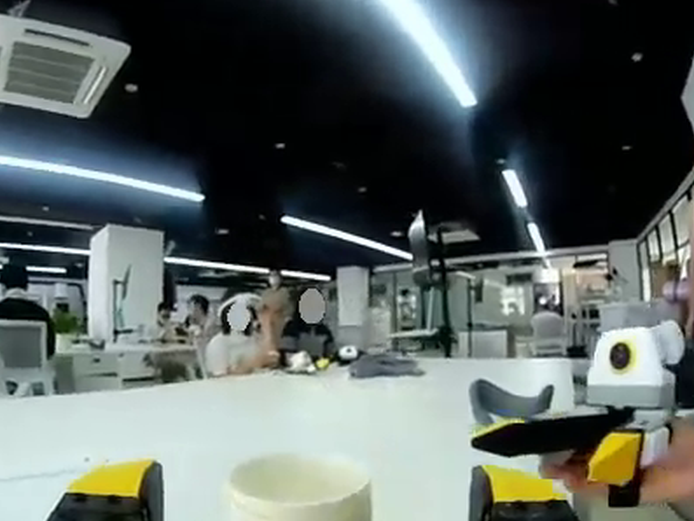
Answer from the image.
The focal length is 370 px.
Camera-to-pixel (453, 77) range?
=> around 7.4 ft
For this image, is the camera closer to pixel (388, 406) or not, when compared with pixel (511, 151)? Answer yes or no.
=> yes
What's the z-distance of pixel (84, 172) from the camera?
=> around 10.1 ft
What's the distance between pixel (511, 151) and pixel (453, 77)?
=> around 5.3 ft
Check: pixel (214, 341) nearer than 2 ft to camera? Answer yes or no.
=> no
Which is closer to the camera if you compare pixel (514, 83) and pixel (154, 187)?
=> pixel (514, 83)
What's the as-the-crow-flies distance from pixel (388, 406) to pixel (84, 172)?
=> around 12.6 ft
